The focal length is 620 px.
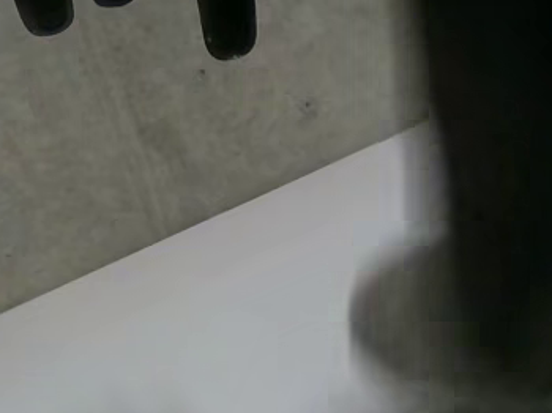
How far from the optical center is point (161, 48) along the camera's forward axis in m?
0.636

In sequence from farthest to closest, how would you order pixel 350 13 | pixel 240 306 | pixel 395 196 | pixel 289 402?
pixel 350 13
pixel 395 196
pixel 240 306
pixel 289 402

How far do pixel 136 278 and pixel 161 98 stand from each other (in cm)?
19.6

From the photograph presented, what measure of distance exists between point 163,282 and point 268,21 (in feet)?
1.084

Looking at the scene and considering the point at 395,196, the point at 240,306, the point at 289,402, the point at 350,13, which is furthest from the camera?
the point at 350,13

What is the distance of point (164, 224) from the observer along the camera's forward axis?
2.174ft

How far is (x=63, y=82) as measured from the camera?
59.2 cm

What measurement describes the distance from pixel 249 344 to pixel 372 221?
179 mm

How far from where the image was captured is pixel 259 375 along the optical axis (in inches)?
13.89

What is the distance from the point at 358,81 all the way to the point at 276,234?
28.5 cm

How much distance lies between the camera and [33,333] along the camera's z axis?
1.675ft

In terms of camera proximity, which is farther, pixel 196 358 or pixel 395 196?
pixel 395 196

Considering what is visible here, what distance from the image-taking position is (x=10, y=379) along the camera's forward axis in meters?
0.440

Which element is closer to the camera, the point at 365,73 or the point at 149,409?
the point at 149,409

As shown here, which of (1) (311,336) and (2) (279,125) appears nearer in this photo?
(1) (311,336)

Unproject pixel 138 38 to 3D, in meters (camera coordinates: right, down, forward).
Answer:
(-0.141, -0.172, 0.623)

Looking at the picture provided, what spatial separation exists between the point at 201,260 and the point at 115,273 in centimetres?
9.9

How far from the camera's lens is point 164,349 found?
41.6cm

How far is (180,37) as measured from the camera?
644 millimetres

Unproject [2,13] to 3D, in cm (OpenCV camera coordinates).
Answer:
(-25.6, -18.1, 55.7)

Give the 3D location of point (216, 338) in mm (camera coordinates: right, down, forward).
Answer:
(-40, 87, 408)

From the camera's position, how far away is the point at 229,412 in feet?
1.080

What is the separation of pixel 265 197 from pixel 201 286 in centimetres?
20.8
